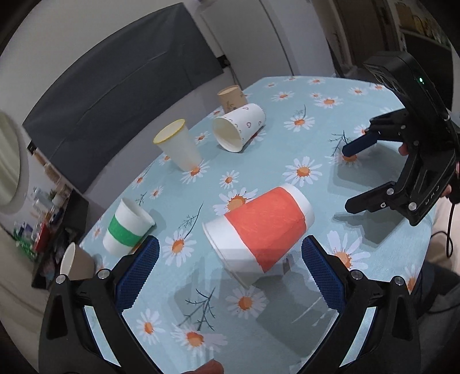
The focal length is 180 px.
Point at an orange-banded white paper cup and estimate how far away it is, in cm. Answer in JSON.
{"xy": [251, 236], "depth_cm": 13.5}
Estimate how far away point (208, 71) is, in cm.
91.7
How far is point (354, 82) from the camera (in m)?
0.33
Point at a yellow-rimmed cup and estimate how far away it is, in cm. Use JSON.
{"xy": [174, 140], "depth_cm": 29.4}
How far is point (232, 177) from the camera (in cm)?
28.3
